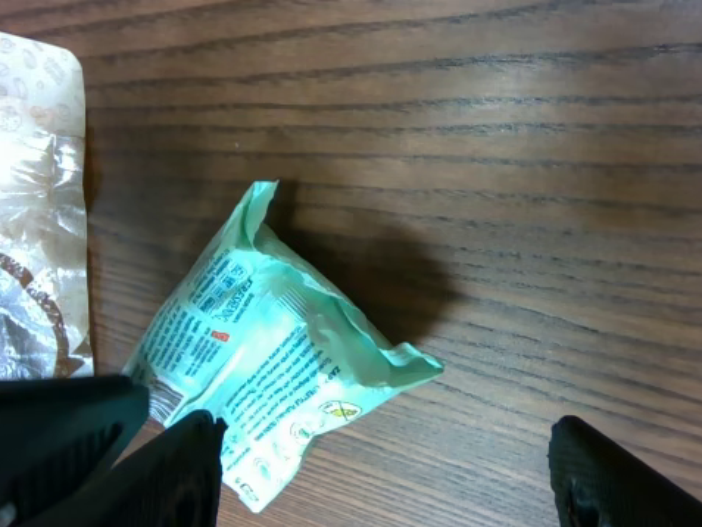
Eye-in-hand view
Swiping the barcode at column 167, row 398 away from the gripper: left or right, from the camera's view?
a. left
b. right
Answer:
a. left
After exchanging the two side halves of this picture, would the left half contain the barcode?
a. yes
b. no
Answer:
b. no
